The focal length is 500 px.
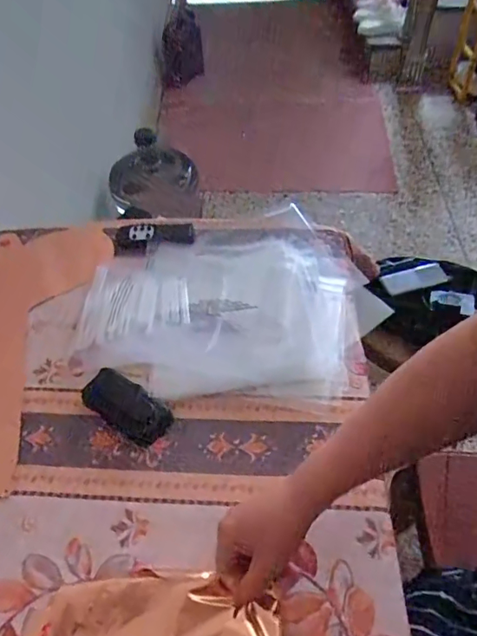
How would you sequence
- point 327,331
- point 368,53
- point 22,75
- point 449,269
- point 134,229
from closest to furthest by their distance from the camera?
point 327,331 → point 134,229 → point 449,269 → point 22,75 → point 368,53

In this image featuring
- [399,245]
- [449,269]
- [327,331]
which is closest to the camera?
[327,331]

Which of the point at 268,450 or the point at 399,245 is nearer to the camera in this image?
the point at 268,450

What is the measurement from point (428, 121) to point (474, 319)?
171.4cm

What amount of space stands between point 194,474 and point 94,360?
18.1cm

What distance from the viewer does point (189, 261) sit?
0.677 meters

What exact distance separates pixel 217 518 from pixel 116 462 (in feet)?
0.411

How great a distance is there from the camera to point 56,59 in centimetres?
139.2

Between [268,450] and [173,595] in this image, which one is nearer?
[173,595]

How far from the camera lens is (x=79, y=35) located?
53.27 inches

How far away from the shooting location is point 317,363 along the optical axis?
58.4 cm

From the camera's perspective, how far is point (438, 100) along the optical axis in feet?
5.892

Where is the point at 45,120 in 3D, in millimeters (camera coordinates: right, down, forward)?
(-597, -611, 1547)

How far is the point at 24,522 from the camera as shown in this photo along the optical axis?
0.496 m

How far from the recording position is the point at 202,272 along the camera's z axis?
0.665 metres

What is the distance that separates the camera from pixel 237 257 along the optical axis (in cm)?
68.6

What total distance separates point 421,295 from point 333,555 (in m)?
0.579

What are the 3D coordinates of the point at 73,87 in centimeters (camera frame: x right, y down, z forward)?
(-47.7, -66.7, 144.1)

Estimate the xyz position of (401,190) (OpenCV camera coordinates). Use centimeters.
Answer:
(53.8, -42.1, 164.5)

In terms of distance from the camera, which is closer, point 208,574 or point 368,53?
point 208,574

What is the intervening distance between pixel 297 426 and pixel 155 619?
0.750ft

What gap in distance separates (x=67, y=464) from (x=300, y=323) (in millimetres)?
311

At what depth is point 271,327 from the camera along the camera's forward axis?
613 mm
